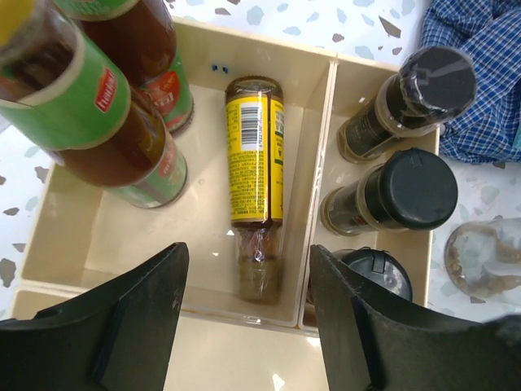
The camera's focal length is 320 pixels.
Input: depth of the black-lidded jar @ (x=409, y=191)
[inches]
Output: 6.0 in
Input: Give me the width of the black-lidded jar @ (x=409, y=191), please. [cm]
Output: 3.6 cm
